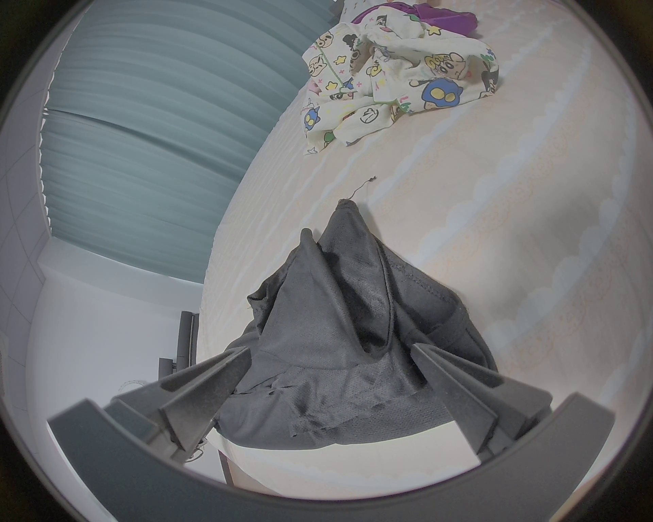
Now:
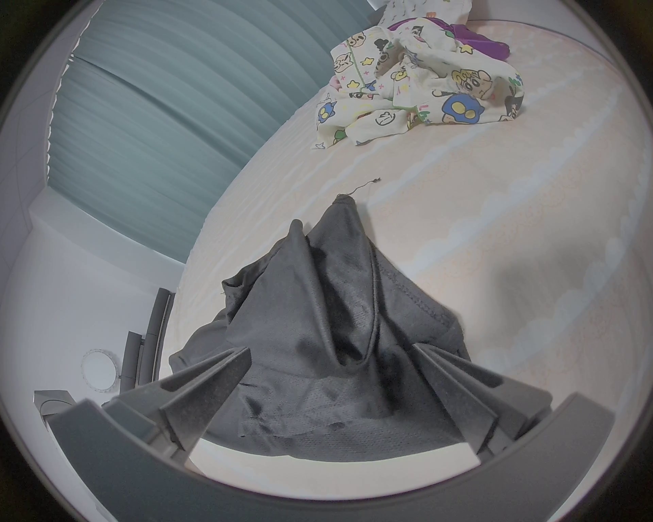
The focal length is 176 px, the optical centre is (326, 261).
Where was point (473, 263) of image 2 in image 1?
[472, 246]
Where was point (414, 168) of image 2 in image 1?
[406, 162]
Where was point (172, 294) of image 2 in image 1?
[196, 315]
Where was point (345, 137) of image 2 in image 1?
[334, 138]
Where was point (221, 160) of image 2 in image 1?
[218, 178]
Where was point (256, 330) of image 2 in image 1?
[288, 336]
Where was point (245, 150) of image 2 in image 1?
[239, 164]
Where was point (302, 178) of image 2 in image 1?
[301, 185]
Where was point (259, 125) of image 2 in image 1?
[248, 138]
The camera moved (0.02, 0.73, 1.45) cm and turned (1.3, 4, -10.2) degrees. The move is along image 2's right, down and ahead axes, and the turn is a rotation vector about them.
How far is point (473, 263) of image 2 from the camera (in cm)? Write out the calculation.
Match in image 1: (472, 246)
Lens distortion: too large to triangulate
Depth ≈ 8.8 cm
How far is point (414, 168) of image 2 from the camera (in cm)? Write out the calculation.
Match in image 1: (406, 162)
Lens distortion: too large to triangulate
Depth ≈ 14.2 cm
